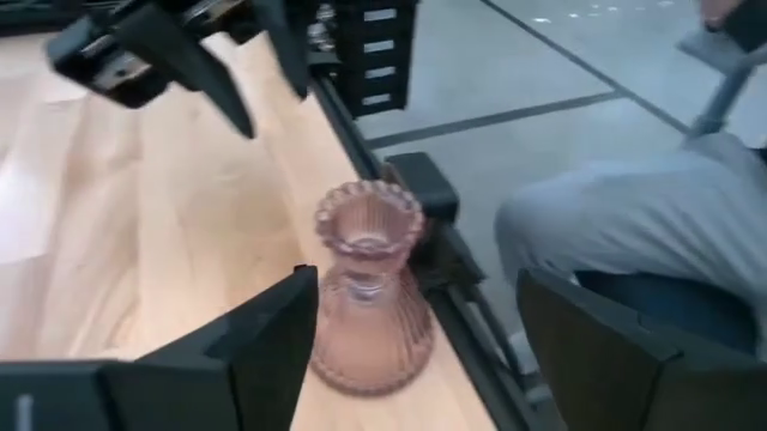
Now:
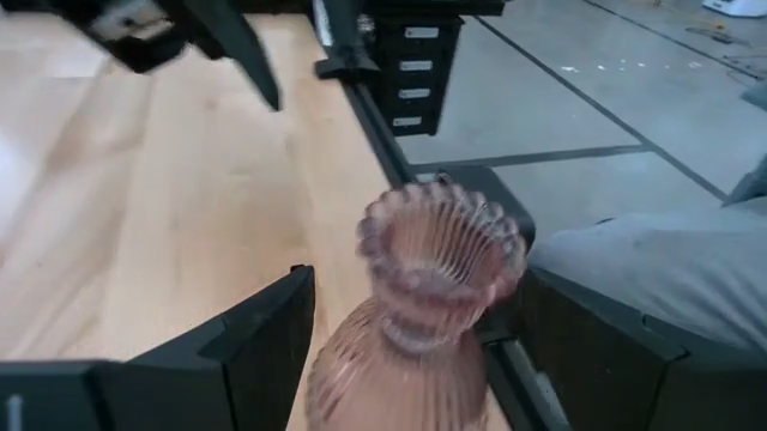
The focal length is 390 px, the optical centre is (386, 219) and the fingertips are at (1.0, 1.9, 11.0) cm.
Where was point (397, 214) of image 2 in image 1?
[341, 206]
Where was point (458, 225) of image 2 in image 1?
[385, 207]
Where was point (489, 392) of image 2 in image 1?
[435, 321]
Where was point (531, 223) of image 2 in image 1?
[453, 195]
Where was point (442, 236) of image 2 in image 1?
[375, 215]
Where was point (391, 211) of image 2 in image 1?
[336, 204]
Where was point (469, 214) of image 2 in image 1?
[391, 200]
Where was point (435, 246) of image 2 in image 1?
[371, 222]
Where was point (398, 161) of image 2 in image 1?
[361, 145]
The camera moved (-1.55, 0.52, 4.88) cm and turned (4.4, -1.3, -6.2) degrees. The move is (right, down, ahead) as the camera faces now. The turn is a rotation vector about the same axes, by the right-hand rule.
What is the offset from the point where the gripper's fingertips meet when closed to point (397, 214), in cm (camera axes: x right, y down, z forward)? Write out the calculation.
In image 1: (341, 206)
Lens distortion: small
Corrected for the turn = (341, 206) rotated by (-4.4, 1.3, 6.2) degrees = (350, 232)
Disparity in x = 350 - 397 = -47 px
Pixels from centre = 350 - 386 = -36 px
Depth = (focal length * move right - pixels from centre * move ahead) / disparity = (390 * (-1.55) - (-36) * 4.88) / (-47) = (-604.5 - (-175.68)) / (-47) = -428.82 / (-47) = 9.1 cm
Right of the camera = (x - centre x) * depth / focal length = (397 - 386) * 9.1 / 390 = 0.3 cm
Down from the camera = (y - centre y) * depth / focal length = (214 - 219) * 9.1 / 390 = -0.1 cm
Offset = (right, down, depth) - fingertips = (0.3, -0.1, 9.1) - (1.0, 1.9, 11.0) = (-0.7, -2.0, -1.9) cm
Between the fingers? no
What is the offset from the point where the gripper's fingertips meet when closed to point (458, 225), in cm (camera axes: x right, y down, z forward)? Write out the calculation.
In image 1: (385, 207)
Lens distortion: small
Corrected for the turn = (385, 207) rotated by (-4.4, 1.3, 6.2) degrees = (394, 237)
Disparity in x = 394 - 458 = -64 px
Pixels from centre = 394 - 386 = 8 px
Depth = (focal length * move right - pixels from centre * move ahead) / disparity = (390 * (-1.55) - 8 * 4.88) / (-64) = (-604.5 - 39.04) / (-64) = -643.54 / (-64) = 10.1 cm
Right of the camera = (x - centre x) * depth / focal length = (458 - 386) * 10.1 / 390 = 1.9 cm
Down from the camera = (y - centre y) * depth / focal length = (225 - 219) * 10.1 / 390 = 0.2 cm
Offset = (right, down, depth) - fingertips = (1.9, 0.2, 10.1) - (1.0, 1.9, 11.0) = (0.9, -1.7, -0.9) cm
Between the fingers? no
